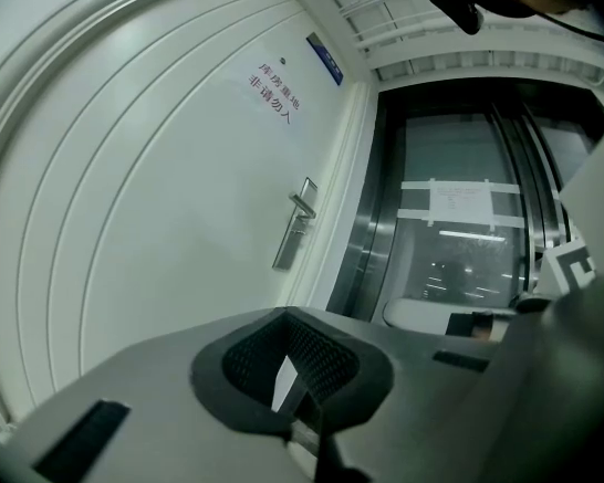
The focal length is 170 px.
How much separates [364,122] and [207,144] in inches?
36.42

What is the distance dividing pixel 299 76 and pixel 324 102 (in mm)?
171

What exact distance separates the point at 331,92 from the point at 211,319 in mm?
1017

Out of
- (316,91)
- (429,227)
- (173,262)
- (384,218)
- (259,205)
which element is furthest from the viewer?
(384,218)

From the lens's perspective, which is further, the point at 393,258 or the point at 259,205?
the point at 393,258

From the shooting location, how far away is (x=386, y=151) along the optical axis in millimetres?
966

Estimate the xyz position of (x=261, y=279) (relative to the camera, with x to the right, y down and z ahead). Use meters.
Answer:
(-0.121, 0.116, 0.494)

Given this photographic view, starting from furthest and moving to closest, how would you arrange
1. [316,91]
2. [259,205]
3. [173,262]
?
[316,91], [259,205], [173,262]

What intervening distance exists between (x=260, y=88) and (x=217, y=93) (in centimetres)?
14.7

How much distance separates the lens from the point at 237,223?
407 millimetres

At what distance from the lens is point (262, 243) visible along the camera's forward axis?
0.480 metres

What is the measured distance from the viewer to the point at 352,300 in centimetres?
79.5

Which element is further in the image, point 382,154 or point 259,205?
point 382,154

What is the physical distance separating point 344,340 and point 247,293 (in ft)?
1.442

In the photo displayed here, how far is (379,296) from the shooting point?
2.572 feet

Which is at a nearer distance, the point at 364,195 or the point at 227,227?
the point at 227,227

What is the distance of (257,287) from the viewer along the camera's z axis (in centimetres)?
48.7

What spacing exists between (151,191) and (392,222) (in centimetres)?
99.5

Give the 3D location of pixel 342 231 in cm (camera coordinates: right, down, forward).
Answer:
(18.4, -4.4, 75.5)

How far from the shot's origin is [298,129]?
50.3cm

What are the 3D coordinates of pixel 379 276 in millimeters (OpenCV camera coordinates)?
(391, 181, 807)

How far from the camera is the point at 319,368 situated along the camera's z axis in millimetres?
79

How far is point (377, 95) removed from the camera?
1032 millimetres
